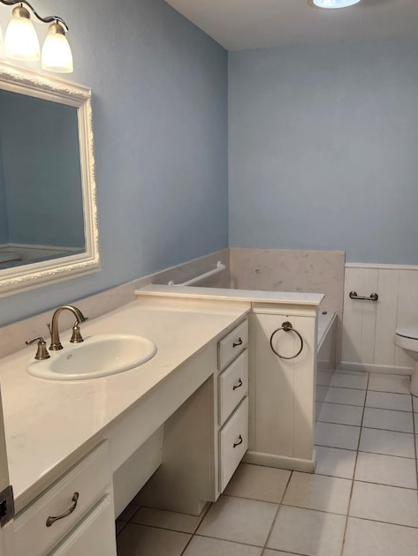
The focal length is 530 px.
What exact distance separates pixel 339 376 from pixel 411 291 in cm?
77

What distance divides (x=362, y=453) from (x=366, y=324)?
1.29 m

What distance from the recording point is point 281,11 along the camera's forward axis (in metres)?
2.95

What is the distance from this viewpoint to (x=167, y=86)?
2.86 metres

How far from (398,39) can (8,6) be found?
2.54 metres

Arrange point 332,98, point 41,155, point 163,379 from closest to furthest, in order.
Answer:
1. point 163,379
2. point 41,155
3. point 332,98

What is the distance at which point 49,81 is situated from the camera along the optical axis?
6.41ft

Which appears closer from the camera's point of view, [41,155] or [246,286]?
[41,155]

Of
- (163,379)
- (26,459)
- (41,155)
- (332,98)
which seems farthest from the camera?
(332,98)

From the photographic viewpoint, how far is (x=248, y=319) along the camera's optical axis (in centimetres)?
240

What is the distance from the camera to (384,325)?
3.67 m

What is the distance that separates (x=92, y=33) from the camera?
2214 mm

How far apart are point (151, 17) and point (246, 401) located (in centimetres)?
192

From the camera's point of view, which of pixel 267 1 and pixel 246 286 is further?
pixel 246 286

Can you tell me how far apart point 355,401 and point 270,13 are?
2328mm

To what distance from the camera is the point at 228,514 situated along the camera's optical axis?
7.03 feet

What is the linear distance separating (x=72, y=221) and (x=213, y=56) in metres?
1.89

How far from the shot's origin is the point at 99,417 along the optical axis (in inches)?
50.3

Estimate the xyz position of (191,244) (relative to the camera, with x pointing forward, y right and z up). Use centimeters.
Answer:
(324, -11, 20)

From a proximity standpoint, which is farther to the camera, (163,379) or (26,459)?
(163,379)

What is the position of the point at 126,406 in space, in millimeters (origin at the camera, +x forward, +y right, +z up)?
(1347, -207, -326)

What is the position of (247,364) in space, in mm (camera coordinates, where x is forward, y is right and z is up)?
(2420, 180, -401)

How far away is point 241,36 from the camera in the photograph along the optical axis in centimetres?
340
